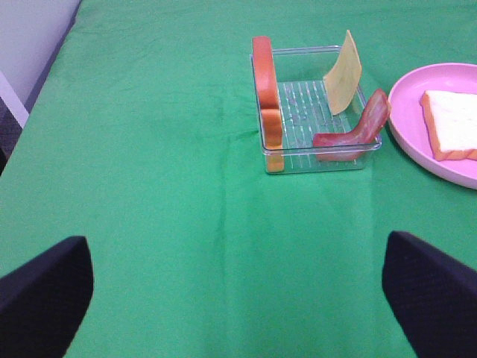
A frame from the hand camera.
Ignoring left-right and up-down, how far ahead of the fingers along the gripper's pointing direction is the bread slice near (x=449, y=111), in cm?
34.6 centimetres
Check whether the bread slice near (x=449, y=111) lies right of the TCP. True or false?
true
